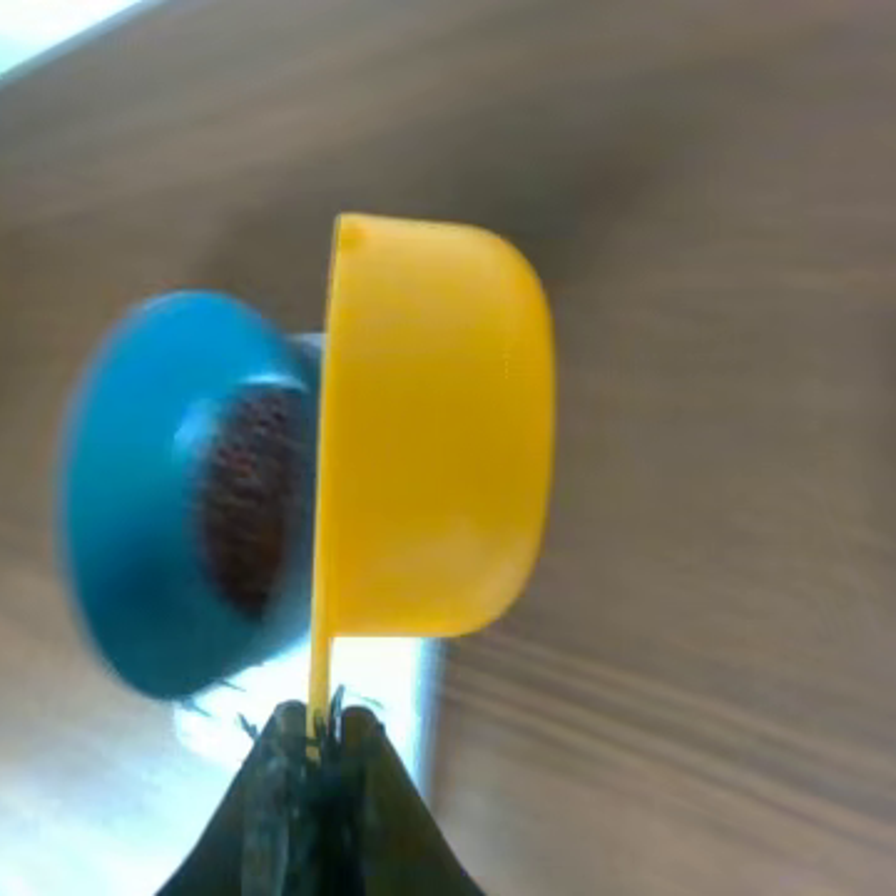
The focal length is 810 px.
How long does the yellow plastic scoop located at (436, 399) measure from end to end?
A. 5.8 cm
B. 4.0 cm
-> A
